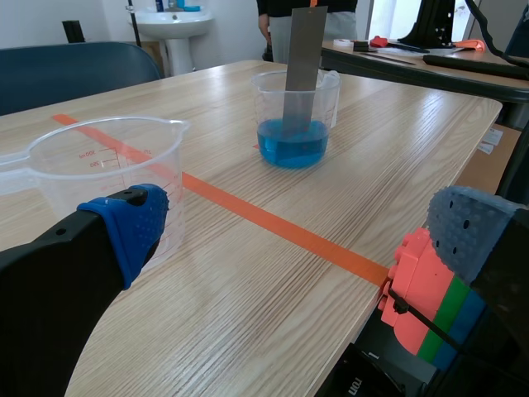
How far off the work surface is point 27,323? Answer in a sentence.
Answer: It's 0.116 metres up.
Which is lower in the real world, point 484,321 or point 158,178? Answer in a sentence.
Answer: It's point 484,321.
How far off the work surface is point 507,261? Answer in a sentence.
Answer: It's 0.112 metres up.
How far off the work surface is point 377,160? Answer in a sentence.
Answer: It's 0.000 metres up.
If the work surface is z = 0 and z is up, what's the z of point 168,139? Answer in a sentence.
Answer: Its height is 0.076 metres.
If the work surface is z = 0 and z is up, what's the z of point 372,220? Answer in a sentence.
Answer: Its height is 0.000 metres.
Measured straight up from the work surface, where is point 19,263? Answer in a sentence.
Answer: It's 0.126 metres up.
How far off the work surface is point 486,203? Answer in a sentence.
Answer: Its height is 0.121 metres.
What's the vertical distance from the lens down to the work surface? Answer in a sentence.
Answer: It's 0.166 metres up.
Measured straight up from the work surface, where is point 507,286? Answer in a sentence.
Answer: Its height is 0.106 metres.
